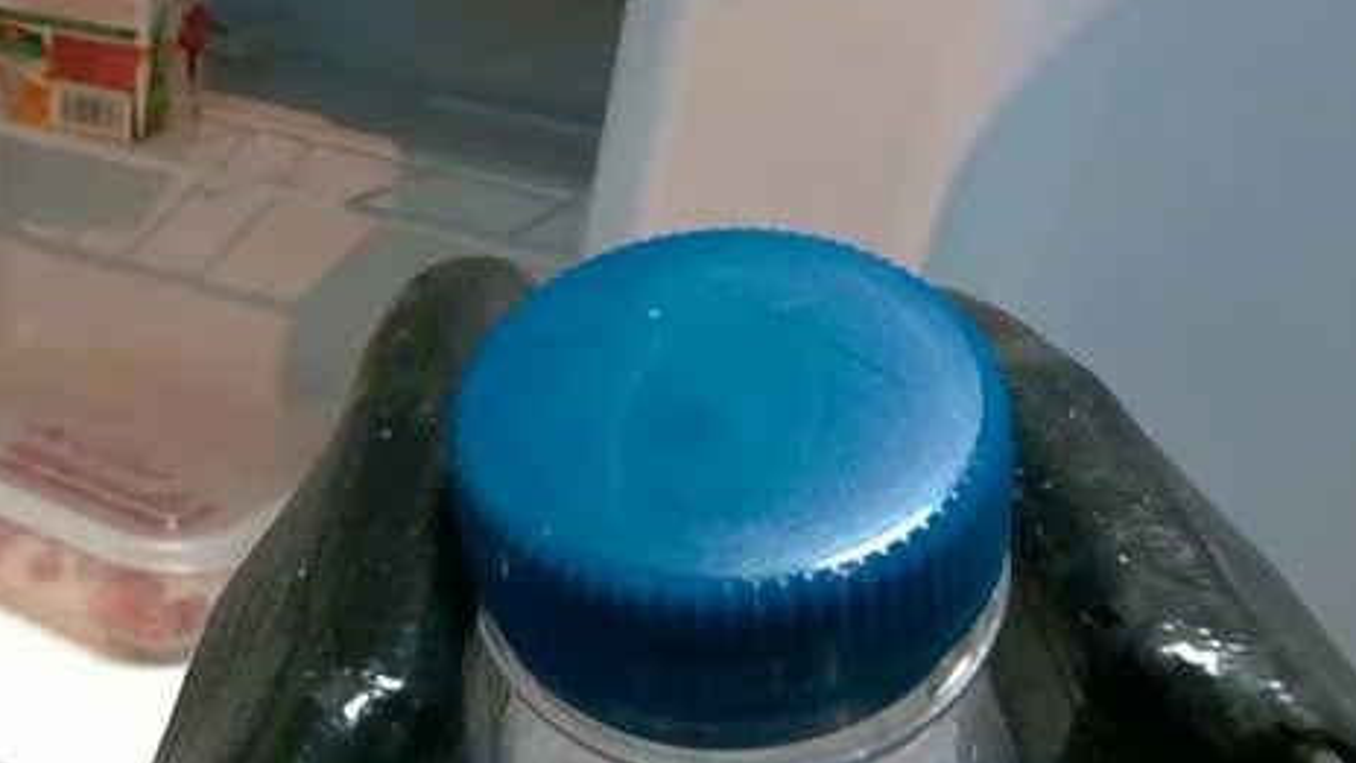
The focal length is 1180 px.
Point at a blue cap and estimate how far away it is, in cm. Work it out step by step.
Position in the image: (734, 437)
Opposite edges: (454, 489), (1009, 489)
Apparent span = 1009 − 454 = 555 px
True span ≈ 2.9 cm
Distance from the camera = focal length × true span ÷ apparent span = 1180 × 2.9 ÷ 555 = 6.2 cm
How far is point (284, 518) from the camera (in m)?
0.069
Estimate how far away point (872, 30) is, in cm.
17.2
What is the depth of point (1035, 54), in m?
0.169
